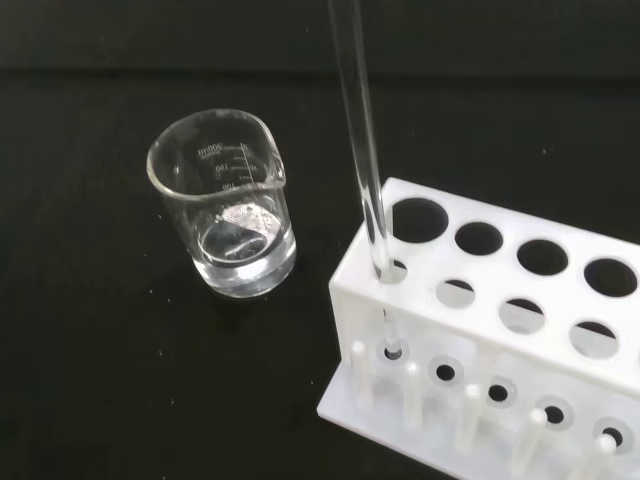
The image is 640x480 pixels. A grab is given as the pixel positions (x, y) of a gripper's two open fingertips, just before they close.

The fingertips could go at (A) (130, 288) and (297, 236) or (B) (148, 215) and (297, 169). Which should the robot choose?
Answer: B

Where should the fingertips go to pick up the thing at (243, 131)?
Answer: [[145, 214], [298, 164]]

